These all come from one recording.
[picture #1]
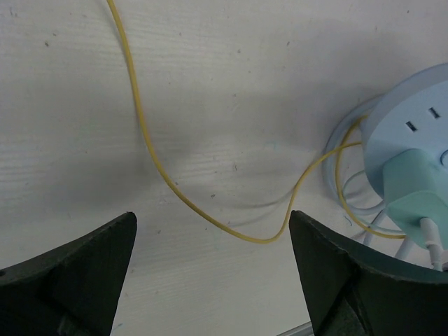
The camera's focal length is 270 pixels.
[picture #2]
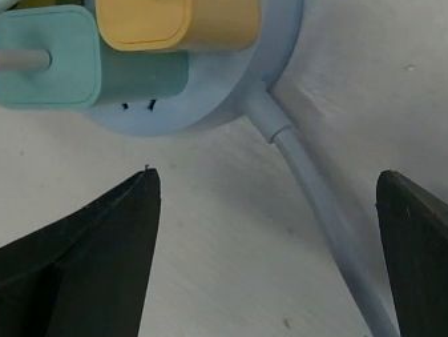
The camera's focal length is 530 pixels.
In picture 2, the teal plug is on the left.
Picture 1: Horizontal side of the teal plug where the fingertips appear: left
